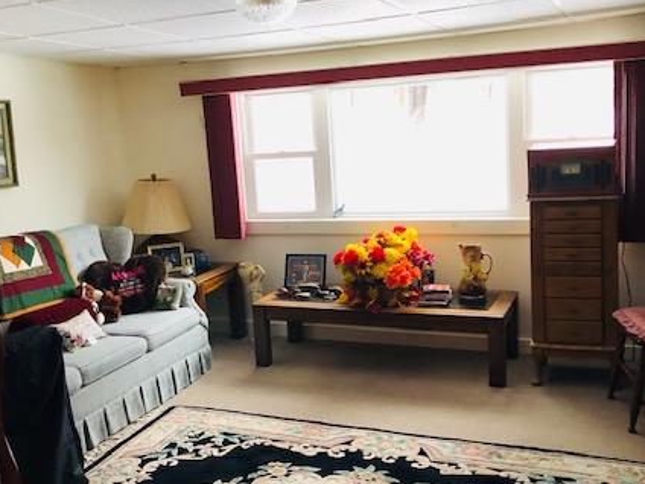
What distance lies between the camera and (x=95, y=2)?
310 centimetres

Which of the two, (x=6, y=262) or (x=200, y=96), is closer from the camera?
(x=6, y=262)

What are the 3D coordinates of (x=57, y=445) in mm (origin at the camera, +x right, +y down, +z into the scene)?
(-1109, 848, 3018)

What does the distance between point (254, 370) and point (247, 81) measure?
1991 millimetres

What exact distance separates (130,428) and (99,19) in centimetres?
206

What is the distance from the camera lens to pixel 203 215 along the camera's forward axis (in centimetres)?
556

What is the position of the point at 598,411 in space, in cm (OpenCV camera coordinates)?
(138, 85, 377)

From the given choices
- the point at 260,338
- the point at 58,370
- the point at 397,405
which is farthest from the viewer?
the point at 260,338

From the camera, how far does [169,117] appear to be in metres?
5.51

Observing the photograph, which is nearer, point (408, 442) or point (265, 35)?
point (408, 442)

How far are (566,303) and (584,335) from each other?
196mm

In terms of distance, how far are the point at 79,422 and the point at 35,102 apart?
2.32 m

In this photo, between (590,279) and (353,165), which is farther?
(353,165)

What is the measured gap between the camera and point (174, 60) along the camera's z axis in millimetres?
5245

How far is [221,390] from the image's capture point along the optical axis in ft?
14.3

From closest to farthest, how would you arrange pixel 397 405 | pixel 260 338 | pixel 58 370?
pixel 58 370 → pixel 397 405 → pixel 260 338

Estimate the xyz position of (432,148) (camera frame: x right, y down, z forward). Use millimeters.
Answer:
(735, -624, 5027)

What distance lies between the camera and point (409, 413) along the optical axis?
12.7ft

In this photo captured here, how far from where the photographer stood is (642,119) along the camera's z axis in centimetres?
429

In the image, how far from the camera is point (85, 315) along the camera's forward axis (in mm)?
4009

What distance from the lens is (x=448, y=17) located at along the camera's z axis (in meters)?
4.05

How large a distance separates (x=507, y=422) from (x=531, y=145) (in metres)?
1.84

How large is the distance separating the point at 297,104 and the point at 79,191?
65.7 inches
